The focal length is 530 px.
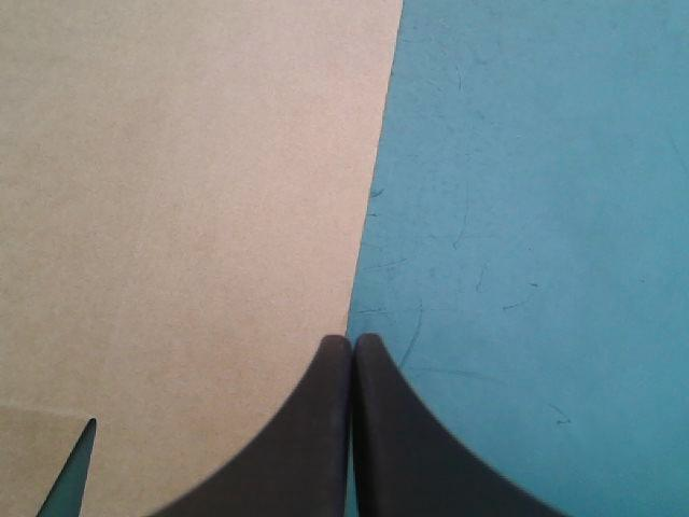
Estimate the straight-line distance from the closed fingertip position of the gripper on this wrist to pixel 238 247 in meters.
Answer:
0.134

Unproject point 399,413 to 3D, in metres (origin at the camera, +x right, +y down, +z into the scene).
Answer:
(0.009, 0.029, 0.085)

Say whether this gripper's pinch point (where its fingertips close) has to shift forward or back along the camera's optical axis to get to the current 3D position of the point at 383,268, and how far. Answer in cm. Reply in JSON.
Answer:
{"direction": "forward", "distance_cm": 12.8}

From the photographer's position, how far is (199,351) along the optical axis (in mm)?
234

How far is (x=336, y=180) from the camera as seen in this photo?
0.838 ft

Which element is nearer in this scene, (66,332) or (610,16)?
(66,332)

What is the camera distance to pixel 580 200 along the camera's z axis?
0.877ft

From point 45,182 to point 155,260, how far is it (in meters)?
0.060

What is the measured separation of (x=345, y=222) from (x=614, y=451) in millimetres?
162

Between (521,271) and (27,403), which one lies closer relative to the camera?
(27,403)

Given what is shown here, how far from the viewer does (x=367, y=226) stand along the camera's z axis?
0.253 meters

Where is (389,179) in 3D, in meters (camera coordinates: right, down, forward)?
(0.022, -0.026, 0.259)

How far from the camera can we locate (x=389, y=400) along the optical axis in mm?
89

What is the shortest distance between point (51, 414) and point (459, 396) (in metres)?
0.175

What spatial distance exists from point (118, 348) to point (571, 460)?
0.679ft

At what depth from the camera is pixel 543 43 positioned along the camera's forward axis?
280mm

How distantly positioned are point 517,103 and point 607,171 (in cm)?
5.7

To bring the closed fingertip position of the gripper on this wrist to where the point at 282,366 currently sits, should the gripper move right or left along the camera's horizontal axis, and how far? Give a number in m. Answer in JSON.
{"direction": "left", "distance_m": 0.028}

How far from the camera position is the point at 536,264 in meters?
0.259

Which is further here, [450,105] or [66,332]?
[450,105]

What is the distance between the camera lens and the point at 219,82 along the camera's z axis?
10.12 inches

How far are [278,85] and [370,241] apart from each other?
0.089 metres

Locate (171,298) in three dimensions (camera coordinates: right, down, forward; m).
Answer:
(-0.076, 0.029, 0.237)

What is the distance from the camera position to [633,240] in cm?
26.6

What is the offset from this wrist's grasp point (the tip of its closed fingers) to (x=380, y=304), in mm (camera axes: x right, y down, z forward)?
(16, 1, 125)
